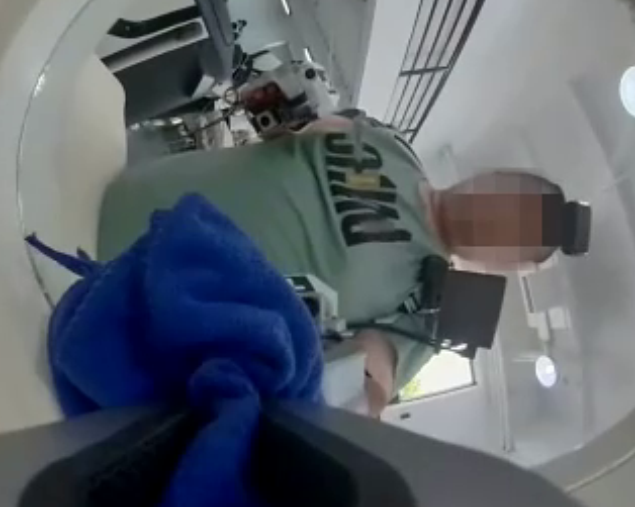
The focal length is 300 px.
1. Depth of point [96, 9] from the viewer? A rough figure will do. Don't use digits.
Six inches.
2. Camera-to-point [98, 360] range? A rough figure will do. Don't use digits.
Three inches.
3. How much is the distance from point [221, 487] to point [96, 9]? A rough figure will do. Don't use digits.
Twelve inches.
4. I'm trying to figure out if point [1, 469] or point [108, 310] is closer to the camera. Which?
Point [1, 469].
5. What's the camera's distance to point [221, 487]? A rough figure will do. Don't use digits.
Three inches.
